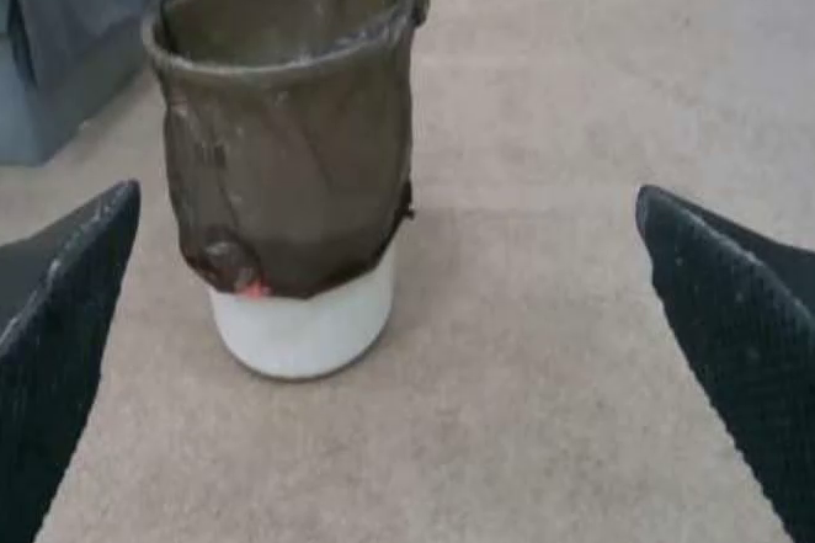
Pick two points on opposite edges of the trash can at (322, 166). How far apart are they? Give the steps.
Physical size: about 21.0 cm
Edges: (168, 181), (410, 158)
Apparent size = sqrt((410 - 168)^2 + (181 - 158)^2) = 243 px
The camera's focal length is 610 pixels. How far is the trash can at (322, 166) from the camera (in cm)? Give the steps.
Depth = focal length * physical size / apparent size = 610 * 21.0 / 243 = 52.7 cm
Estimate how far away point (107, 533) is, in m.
0.46
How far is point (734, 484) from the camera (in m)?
0.45
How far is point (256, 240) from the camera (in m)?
0.49
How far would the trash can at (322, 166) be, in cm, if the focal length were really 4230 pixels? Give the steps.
Depth = focal length * physical size / apparent size = 4230 * 21.0 / 243 = 365.6 cm
